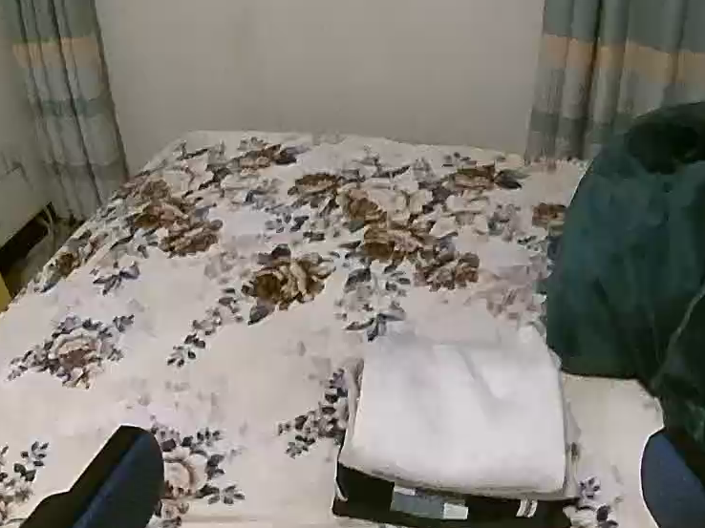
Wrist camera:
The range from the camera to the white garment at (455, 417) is 0.66 meters.
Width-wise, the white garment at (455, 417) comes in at 0.25 meters.
